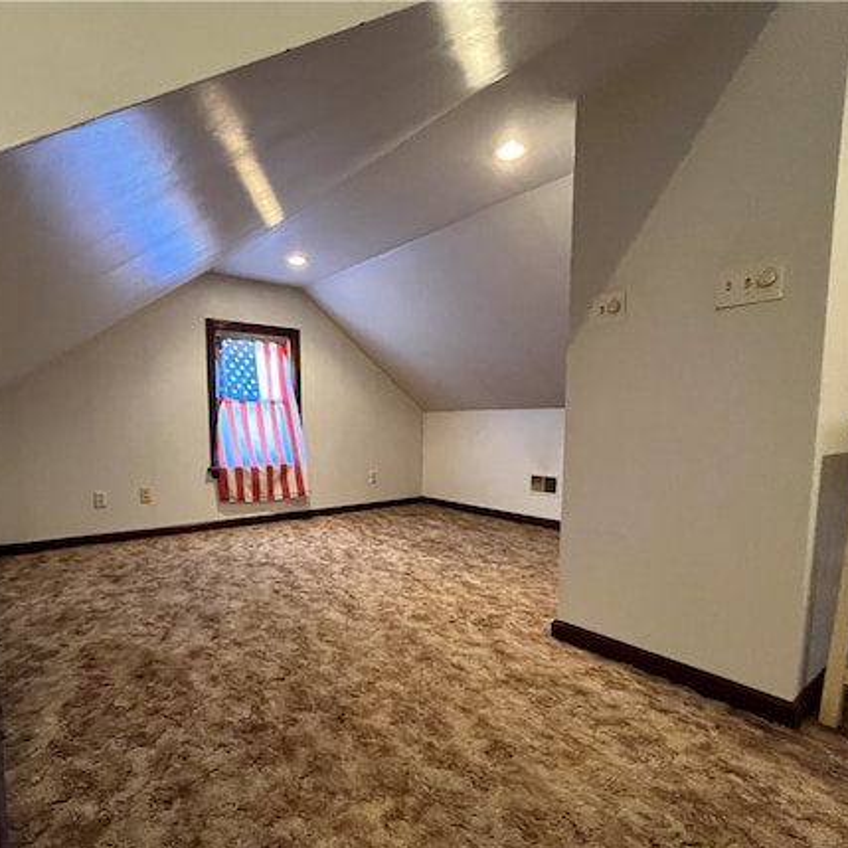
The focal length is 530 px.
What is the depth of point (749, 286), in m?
1.521
